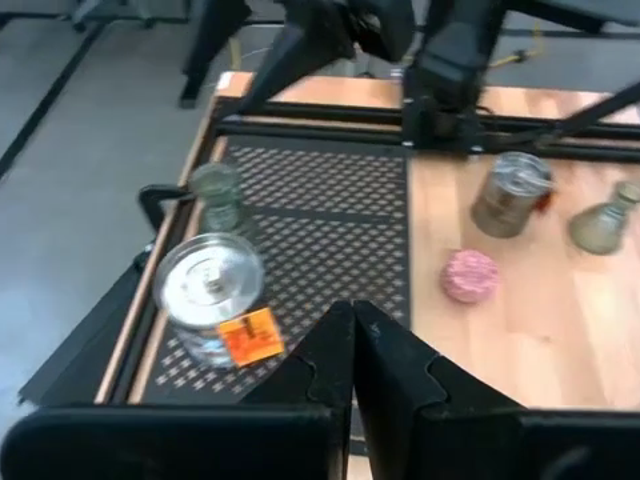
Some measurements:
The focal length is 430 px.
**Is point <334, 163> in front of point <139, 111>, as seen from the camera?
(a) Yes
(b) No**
a

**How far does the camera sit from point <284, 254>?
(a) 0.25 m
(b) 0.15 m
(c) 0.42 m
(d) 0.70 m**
c

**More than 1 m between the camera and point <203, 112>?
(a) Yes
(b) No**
a

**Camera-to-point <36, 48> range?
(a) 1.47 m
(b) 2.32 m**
b

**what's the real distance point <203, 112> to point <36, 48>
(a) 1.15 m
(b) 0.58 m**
a

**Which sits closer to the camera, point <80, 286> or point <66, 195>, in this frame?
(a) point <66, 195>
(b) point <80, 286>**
b

